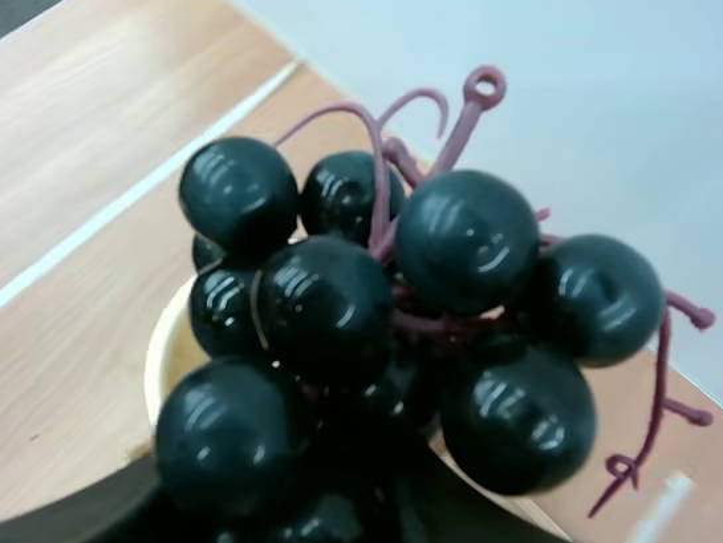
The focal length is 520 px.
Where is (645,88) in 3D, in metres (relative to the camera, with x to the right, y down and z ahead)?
(0.135, -0.087, 0.245)

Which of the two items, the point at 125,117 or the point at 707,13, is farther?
the point at 125,117

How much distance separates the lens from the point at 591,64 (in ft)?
0.85

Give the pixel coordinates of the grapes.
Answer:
(381,328)

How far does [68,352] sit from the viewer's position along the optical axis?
0.37m

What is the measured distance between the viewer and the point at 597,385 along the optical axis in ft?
1.20

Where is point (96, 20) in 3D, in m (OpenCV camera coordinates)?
(-0.248, -0.234, 0.487)

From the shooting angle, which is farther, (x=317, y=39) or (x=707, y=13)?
(x=317, y=39)

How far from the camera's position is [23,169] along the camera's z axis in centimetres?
42.9

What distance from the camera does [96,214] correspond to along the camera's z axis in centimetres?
41.4

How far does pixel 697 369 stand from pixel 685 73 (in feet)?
0.74

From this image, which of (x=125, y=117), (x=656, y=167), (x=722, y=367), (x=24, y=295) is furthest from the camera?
(x=125, y=117)

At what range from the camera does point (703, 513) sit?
0.33 m

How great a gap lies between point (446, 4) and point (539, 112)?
0.08m

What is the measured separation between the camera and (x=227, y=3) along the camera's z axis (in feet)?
1.62

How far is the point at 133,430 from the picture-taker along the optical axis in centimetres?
35.3

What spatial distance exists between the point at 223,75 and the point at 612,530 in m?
0.47

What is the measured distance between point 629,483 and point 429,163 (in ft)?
0.92
